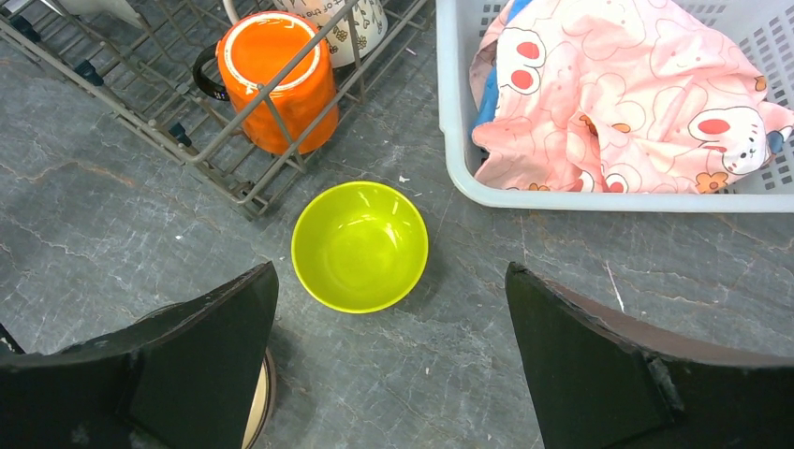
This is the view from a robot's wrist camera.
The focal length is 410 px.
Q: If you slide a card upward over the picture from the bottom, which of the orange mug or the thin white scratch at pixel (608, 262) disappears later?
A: the orange mug
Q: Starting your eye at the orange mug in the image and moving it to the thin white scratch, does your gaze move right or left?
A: right
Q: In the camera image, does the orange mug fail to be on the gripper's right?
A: yes
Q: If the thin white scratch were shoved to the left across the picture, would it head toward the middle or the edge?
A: the middle
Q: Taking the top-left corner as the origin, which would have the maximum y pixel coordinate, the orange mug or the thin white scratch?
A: the thin white scratch
